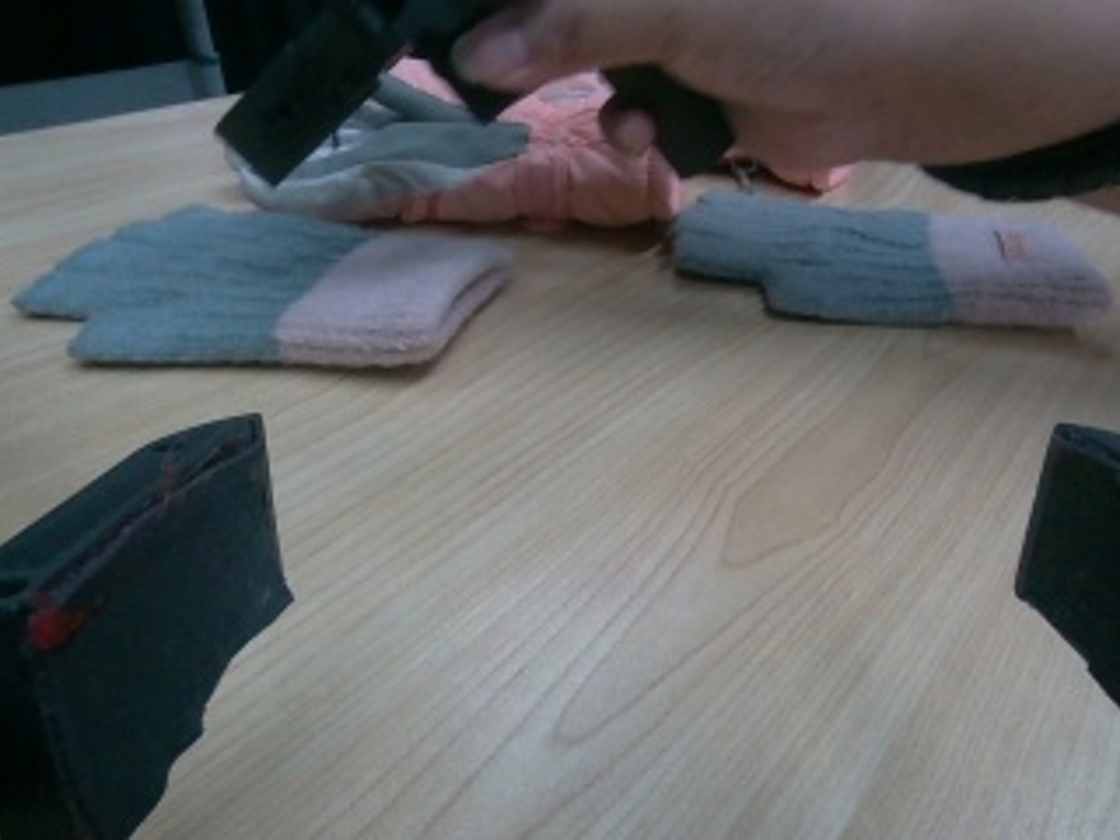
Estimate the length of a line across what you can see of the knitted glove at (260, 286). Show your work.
Actual span ≈ 16.1 cm
Endpoints: (33, 283), (498, 290)
Span in pixels = √((498 - 33)² + (290 - 283)²) = 465 px
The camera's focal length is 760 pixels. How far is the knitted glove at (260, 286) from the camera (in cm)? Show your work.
Depth = focal length × actual span / span in pixels = 760 × 16.1 / 465 = 26.3 cm
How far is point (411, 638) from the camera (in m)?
0.16
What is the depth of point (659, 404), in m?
0.23
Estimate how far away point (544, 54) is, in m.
0.21
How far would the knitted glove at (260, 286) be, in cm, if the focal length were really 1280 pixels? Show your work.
Depth = focal length × actual span / span in pixels = 1280 × 16.1 / 465 = 44.3 cm
